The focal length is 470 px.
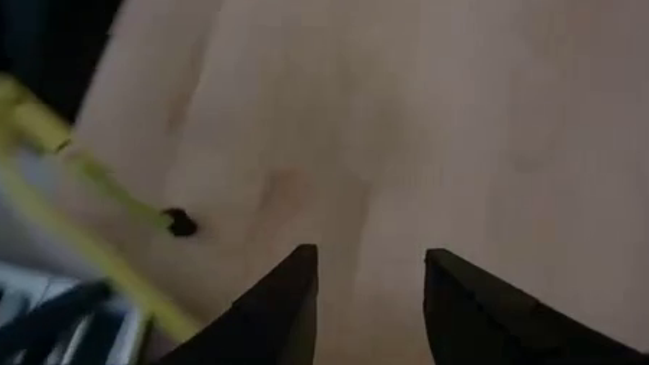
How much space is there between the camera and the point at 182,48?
0.715ft

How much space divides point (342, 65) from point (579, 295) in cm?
12.3

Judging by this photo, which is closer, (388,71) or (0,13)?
(0,13)

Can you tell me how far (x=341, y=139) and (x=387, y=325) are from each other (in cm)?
7.3

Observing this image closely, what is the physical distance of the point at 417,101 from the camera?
185 mm

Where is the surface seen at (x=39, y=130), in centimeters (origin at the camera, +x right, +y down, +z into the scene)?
(-7.9, -1.4, 12.8)

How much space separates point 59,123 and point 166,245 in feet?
0.249

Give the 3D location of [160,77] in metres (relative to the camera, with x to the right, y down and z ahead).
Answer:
(-0.076, -0.049, 0.216)

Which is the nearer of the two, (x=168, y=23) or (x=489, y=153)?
(x=489, y=153)

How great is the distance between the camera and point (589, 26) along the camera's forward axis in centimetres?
17.9

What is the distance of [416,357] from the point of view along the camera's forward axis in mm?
164

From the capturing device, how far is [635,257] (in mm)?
154

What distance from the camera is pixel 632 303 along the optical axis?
0.495 ft

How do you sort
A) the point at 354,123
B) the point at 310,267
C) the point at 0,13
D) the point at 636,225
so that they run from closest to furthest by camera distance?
the point at 310,267 < the point at 0,13 < the point at 636,225 < the point at 354,123

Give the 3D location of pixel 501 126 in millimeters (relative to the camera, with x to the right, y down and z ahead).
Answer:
(66, -21, 175)

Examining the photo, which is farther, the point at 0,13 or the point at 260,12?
the point at 260,12

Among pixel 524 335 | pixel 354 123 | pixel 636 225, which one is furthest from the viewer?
pixel 354 123

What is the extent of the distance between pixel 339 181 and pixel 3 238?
0.524 ft

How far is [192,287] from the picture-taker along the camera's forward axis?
0.610ft

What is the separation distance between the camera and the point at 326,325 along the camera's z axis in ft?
0.567

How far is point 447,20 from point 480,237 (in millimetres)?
90

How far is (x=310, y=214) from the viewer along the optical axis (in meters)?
0.184

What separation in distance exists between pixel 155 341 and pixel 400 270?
0.101 meters
